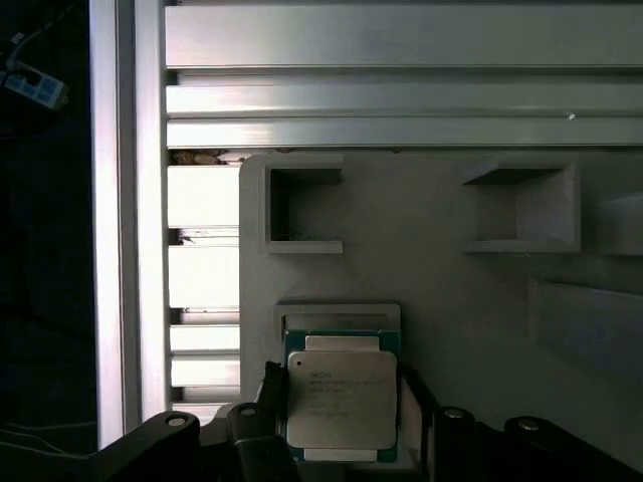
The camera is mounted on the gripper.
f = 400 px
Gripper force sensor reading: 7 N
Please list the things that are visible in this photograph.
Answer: A processor, a grey fixture with raised holders, black gripper fingers, metal rails and a power strip-like object are visible.
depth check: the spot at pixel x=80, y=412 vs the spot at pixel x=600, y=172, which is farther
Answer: the spot at pixel x=80, y=412
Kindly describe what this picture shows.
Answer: The picture shows a black gripper positioned around a computer processor on a grey fixture, which rests on a ridged metal surface beside a dark area.
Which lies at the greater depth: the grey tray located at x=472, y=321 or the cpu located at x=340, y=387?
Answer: the grey tray
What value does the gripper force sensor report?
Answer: 7 N
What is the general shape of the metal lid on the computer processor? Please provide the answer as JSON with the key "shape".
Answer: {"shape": "roughly square with rounded corners"}
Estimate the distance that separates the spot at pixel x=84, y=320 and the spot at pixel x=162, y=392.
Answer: roughly 38.6 in
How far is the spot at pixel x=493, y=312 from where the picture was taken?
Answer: roughly 7.5 in
